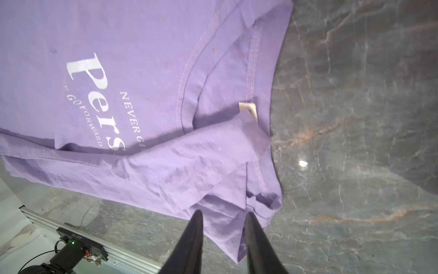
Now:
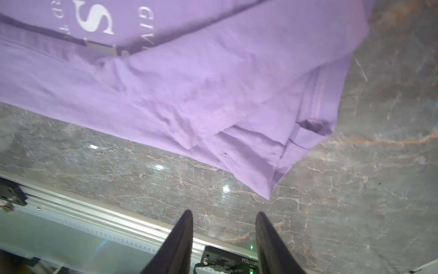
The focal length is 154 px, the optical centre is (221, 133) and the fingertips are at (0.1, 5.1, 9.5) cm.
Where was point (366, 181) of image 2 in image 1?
[357, 253]
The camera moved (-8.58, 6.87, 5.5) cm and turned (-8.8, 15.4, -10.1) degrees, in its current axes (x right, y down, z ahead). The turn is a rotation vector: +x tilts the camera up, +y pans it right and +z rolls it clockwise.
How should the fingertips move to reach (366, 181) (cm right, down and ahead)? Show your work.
Match in image 1: (357, 253)
Lens distortion: small
Without the rotation = (357, 253) rotated by (8.8, -15.4, 10.1) degrees = (273, 218)
Parallax in x = 273 - 366 = -93 px
Pixels from centre = 273 - 221 = 52 px
Depth = (focal length * move right - pixels from centre * move ahead) / parallax = (154 * (-8.58) - 52 * 5.5) / (-93) = (-1321.32 - 286) / (-93) = -1607.32 / (-93) = 17.3 cm
Right of the camera ~ 16.2 cm
Down from the camera ~ 5.1 cm
From the fingertips = (right, down, depth) - fingertips = (16.2, 5.1, 17.3) - (0.1, 5.1, 9.5) = (16.1, 0.0, 7.8) cm
Would closing now pinch that exact spot? no
